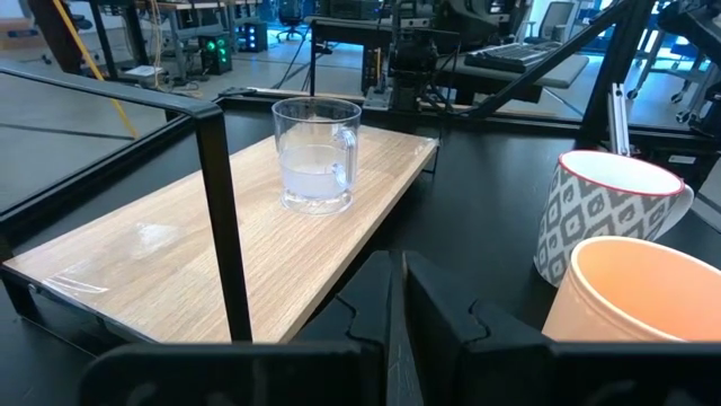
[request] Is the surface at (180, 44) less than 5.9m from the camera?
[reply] Yes
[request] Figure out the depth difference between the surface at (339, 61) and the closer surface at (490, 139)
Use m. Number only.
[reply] 3.213
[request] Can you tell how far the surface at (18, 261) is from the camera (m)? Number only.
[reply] 0.236
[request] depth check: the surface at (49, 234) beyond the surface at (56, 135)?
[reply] No
